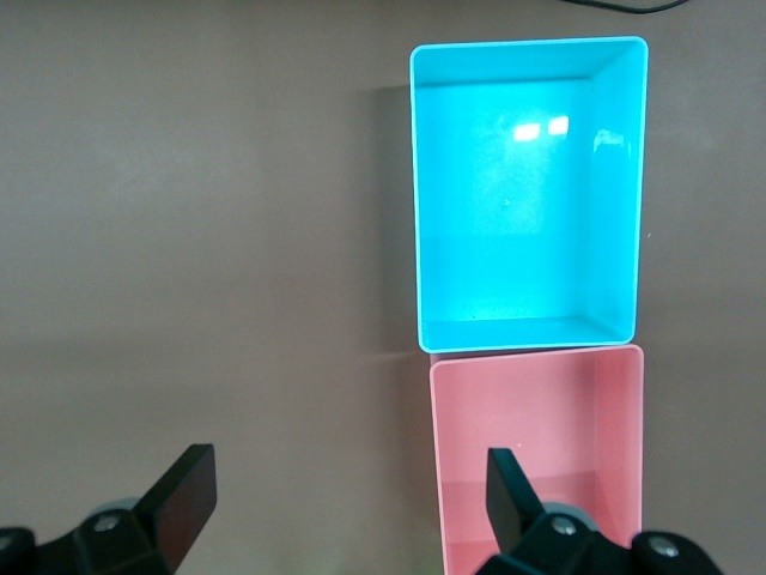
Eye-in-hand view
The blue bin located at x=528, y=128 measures 10 inches across.
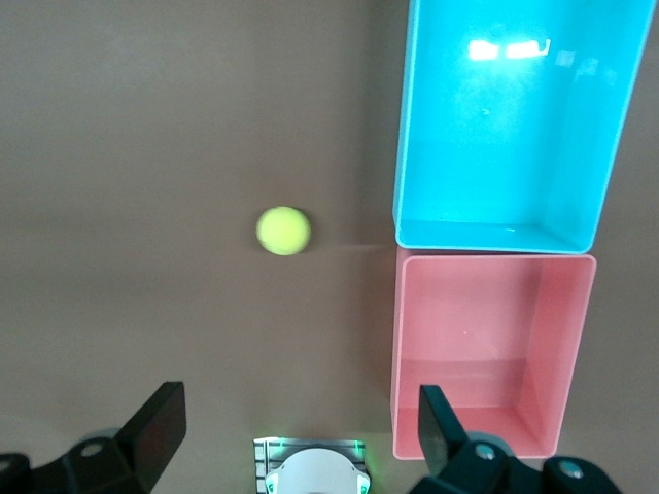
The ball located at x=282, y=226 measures 3 inches across.
